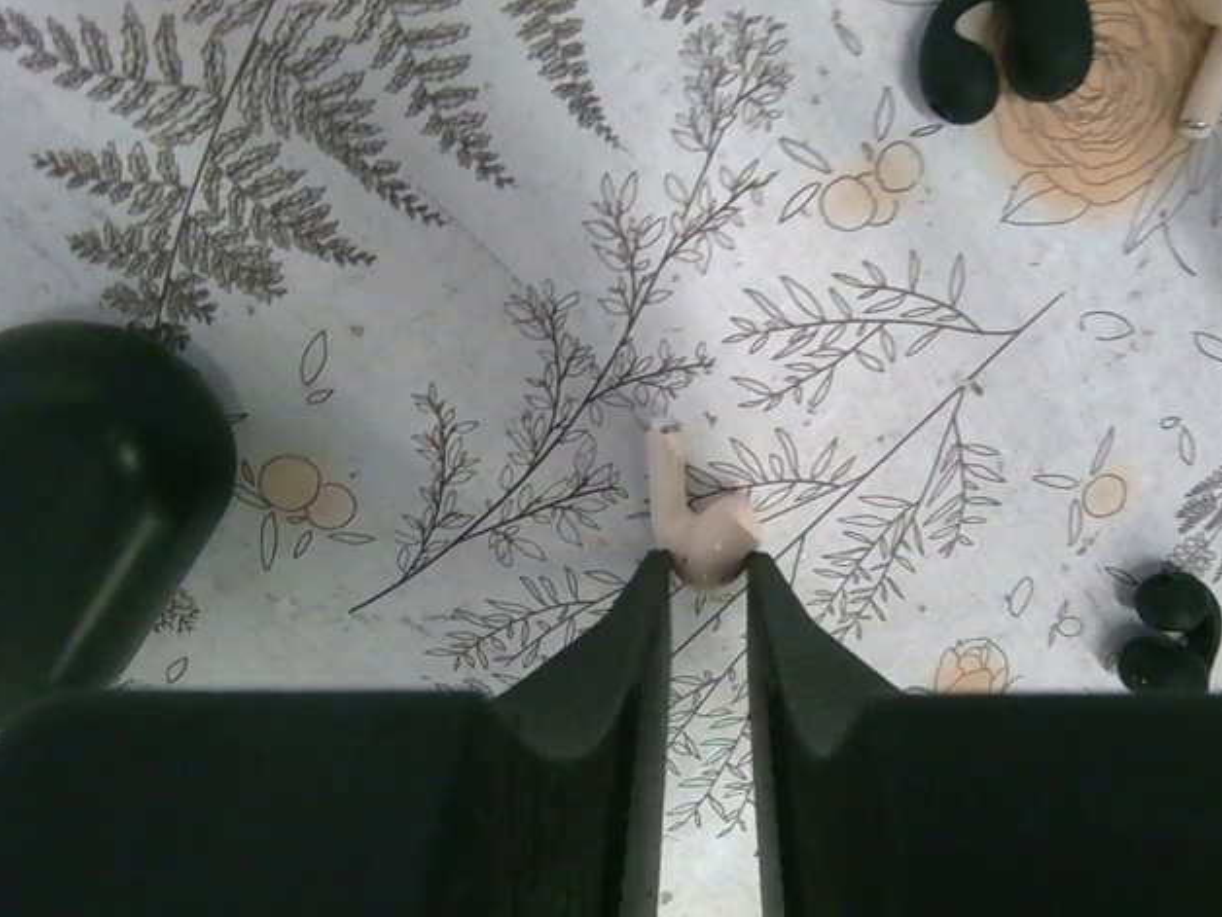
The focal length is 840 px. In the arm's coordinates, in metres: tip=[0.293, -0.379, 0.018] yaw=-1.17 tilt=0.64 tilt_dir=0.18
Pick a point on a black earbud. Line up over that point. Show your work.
Black earbud: at (1051, 32)
Where the gripper would land: (710, 557)
Error right in the image ≈ 0.051 m
Error up in the image ≈ 0.087 m
Image right, in the arm's axes = (cos(yaw), sin(yaw)) = (cos(-1.17), sin(-1.17)) = (0.390, -0.921)
Image up, in the arm's axes = (-sin(yaw), cos(yaw)) = (0.921, 0.390)
Move = error right * image right + error up * image up = 0.051 * (0.390, -0.921) + 0.087 * (0.921, 0.390) = (0.100, -0.013) m
New position = tip + move = (0.293, -0.379) + (0.100, -0.013) = (0.393, -0.392) m
Length of the move = sqrt(0.100^2 + (-0.013)^2) = 0.101 m
Lined up before the move (within 0.02 m)? 0.101 >= 0.02, so no
